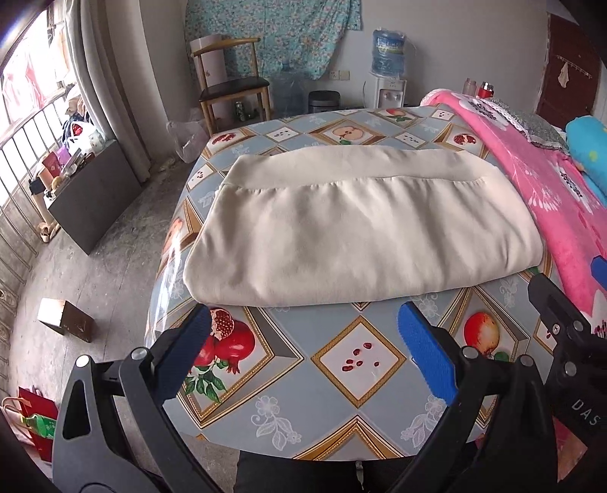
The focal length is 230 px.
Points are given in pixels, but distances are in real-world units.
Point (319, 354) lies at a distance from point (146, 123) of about 1.79 m.
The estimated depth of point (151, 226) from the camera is 1.01 m.
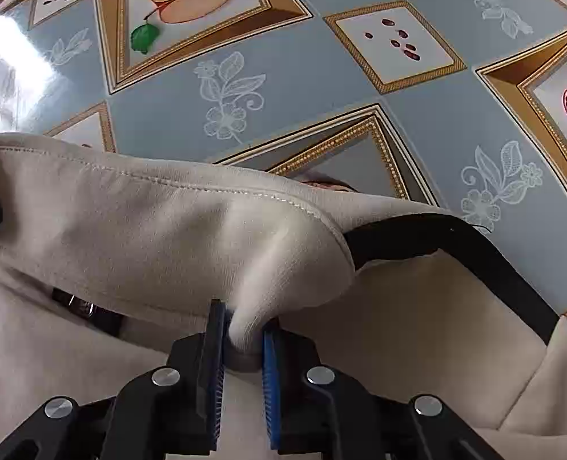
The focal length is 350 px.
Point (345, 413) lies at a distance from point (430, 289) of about 0.08 m.
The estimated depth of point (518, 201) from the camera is 0.15 m.
